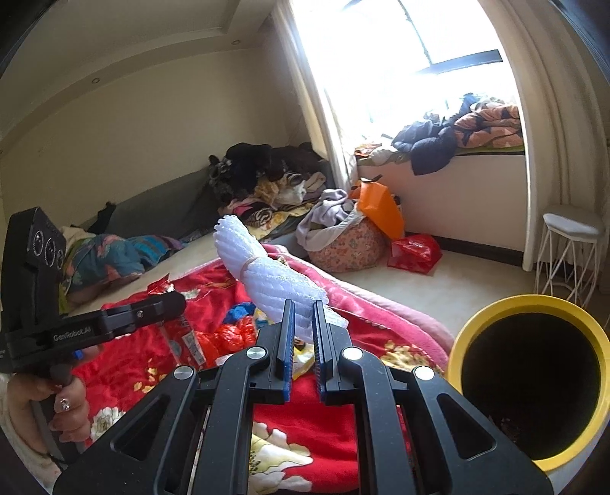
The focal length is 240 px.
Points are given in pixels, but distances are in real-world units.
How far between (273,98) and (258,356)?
3.119 meters

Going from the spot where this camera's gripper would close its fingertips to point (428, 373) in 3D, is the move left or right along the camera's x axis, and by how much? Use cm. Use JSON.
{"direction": "right", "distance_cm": 4.2}

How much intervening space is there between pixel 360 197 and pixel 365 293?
1140 mm

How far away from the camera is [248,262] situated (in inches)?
6.86

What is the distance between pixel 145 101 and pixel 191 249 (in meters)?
1.947

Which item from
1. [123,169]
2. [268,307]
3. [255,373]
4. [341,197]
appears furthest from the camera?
[123,169]

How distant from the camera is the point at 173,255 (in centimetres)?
155.1

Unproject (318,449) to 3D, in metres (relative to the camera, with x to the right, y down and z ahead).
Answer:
(0.015, 0.208, 0.178)

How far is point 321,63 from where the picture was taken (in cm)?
156.2

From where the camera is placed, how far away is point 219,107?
7.218ft

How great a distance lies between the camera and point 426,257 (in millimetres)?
1311

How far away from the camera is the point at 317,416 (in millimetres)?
217

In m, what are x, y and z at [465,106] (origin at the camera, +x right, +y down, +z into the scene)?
(0.964, -0.856, 0.937)

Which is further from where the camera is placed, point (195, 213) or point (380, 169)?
point (195, 213)

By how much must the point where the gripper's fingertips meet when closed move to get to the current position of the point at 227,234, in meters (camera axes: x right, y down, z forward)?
(-0.062, -0.049, 0.052)

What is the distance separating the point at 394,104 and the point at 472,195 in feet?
4.510

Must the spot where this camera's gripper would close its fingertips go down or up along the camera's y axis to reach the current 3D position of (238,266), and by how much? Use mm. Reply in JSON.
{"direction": "up", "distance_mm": 24}

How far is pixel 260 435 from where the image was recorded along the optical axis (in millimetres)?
201

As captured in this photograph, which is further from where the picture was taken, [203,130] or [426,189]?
[203,130]

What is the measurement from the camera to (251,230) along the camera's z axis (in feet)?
5.810

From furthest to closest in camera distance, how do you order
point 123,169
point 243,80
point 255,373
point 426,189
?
1. point 243,80
2. point 123,169
3. point 426,189
4. point 255,373

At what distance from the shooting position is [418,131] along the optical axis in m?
1.271

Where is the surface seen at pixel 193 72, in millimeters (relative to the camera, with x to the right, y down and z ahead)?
(-1304, -2122, 1946)

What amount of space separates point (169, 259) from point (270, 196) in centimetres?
91.2

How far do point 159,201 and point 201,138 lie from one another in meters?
0.847

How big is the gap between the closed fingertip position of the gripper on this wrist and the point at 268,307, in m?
0.026

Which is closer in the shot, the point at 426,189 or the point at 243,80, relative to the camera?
the point at 426,189
